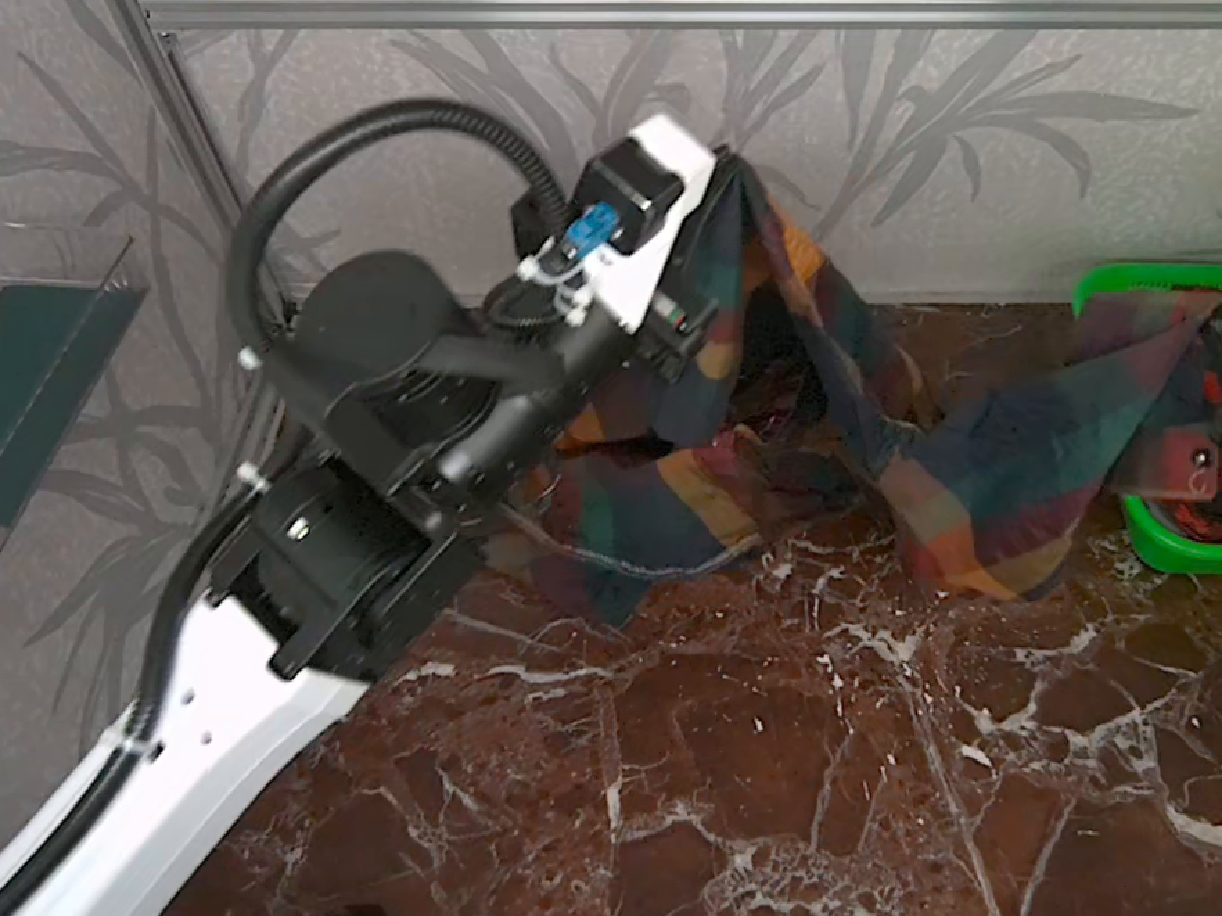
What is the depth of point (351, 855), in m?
0.846
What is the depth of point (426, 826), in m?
0.857
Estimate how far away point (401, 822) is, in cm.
86.2
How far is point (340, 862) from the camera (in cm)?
84.4
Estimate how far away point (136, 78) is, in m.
0.997
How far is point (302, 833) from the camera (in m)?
0.855
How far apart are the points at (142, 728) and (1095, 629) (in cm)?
82.9
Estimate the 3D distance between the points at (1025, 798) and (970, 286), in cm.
61.0
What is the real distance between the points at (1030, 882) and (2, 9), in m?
1.089
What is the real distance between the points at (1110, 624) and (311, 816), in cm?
74.3
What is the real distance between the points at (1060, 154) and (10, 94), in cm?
100.7
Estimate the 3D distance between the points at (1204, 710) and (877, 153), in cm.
65.1
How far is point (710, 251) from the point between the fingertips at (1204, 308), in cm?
28.2
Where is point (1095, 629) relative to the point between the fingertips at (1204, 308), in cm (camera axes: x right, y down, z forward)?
8.4, 27.4, 39.9
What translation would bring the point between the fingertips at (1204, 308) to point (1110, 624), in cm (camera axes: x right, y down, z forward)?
10.0, 26.9, 40.1
